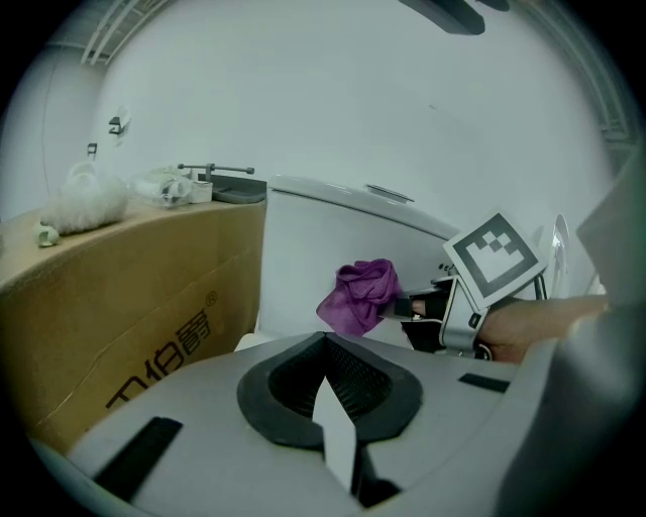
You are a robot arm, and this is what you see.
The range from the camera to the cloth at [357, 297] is 185 mm.
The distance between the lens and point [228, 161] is 391 mm.
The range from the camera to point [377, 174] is 359 mm.
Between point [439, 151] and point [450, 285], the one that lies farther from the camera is point [439, 151].
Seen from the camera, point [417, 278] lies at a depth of 219 mm.
